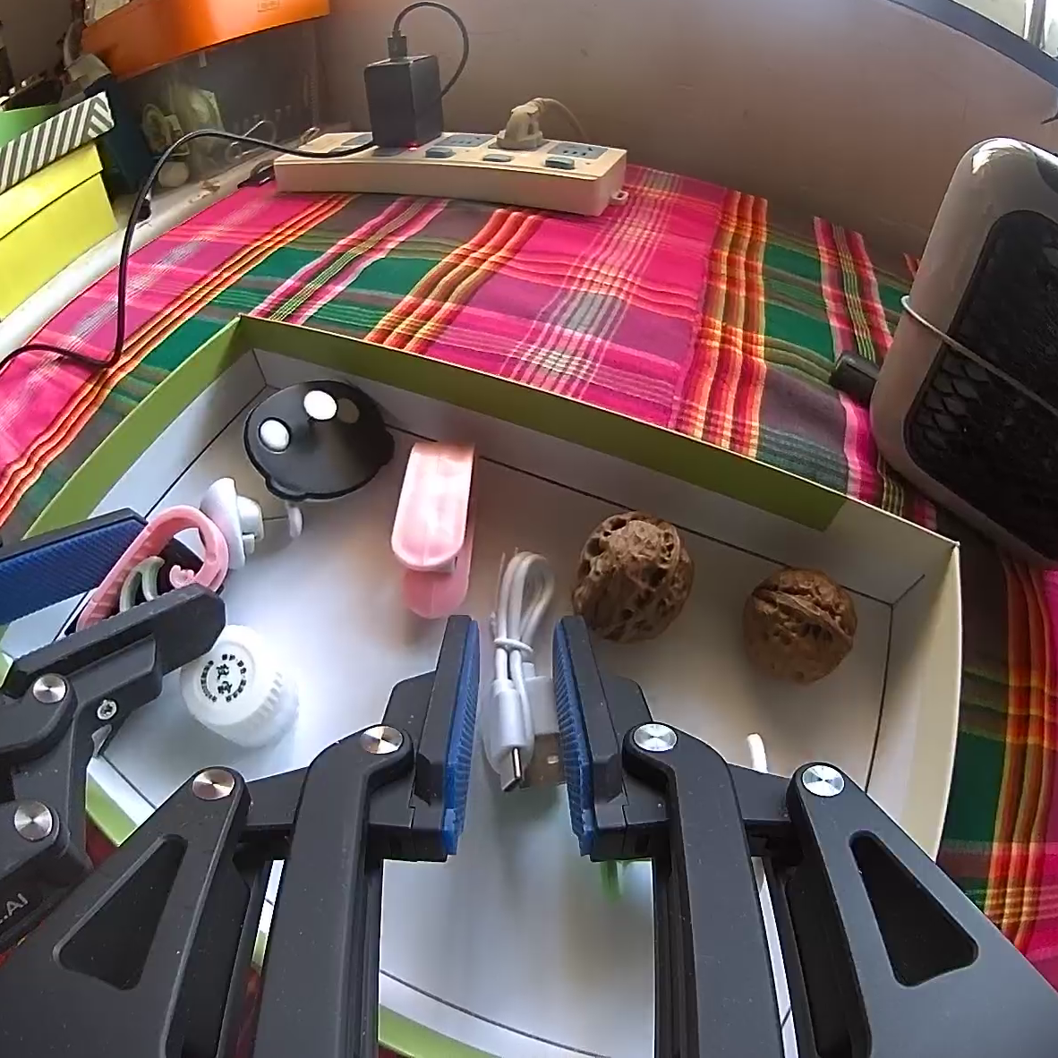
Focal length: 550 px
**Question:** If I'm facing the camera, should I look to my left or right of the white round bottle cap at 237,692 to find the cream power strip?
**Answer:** Left

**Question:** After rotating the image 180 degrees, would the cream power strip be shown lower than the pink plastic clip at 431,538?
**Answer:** Yes

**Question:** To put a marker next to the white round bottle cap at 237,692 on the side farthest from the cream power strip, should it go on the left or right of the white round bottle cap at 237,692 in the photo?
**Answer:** Left

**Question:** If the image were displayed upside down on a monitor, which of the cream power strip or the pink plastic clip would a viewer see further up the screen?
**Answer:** The pink plastic clip

